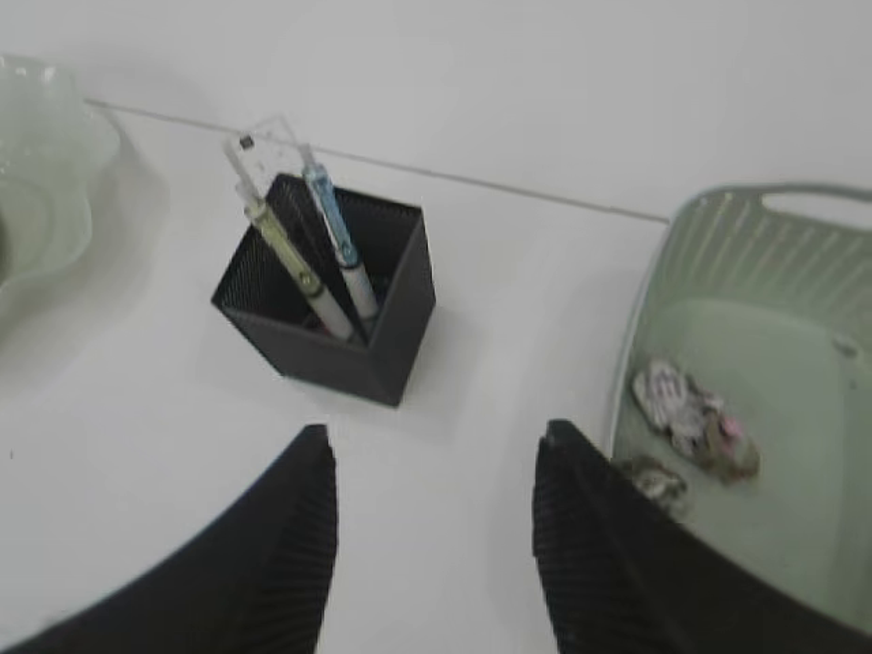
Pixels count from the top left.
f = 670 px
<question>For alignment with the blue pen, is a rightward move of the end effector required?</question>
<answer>No</answer>
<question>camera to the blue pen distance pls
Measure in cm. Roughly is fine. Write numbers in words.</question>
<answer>Twenty-nine centimetres</answer>
